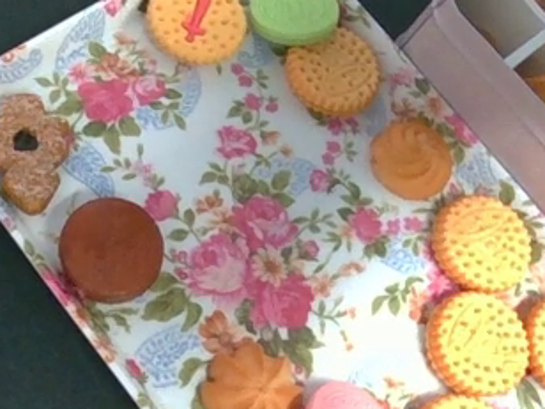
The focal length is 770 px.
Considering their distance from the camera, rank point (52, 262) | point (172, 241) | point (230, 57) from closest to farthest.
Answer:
point (52, 262)
point (172, 241)
point (230, 57)

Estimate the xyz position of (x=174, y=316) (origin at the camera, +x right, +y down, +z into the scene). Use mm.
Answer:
(-43, 48, 329)

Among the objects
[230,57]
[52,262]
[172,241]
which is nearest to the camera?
[52,262]

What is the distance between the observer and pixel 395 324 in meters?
0.362

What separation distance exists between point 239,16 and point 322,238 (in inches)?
4.47

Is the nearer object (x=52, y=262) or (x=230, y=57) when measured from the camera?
(x=52, y=262)

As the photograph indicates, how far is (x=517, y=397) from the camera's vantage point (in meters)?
0.369

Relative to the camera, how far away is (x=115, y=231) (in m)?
0.317

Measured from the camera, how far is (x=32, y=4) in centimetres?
36.4

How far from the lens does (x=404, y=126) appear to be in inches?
15.42

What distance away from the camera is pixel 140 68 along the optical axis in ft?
1.206

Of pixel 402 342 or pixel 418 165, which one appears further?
pixel 418 165

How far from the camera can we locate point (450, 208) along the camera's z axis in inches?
15.07

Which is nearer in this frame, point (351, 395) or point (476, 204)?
point (351, 395)

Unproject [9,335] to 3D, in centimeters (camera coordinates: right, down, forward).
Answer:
(-10.9, 5.4, 30.6)

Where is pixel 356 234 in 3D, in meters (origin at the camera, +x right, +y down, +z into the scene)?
(0.038, 0.014, 0.372)

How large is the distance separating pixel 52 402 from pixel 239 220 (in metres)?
0.117

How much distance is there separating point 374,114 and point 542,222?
9.6 centimetres

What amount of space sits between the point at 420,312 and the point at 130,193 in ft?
0.474

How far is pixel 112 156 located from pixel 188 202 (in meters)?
0.041

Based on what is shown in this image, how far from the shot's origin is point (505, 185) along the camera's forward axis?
1.307 feet

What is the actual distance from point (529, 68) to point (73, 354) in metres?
0.258

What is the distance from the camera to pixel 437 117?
0.402m
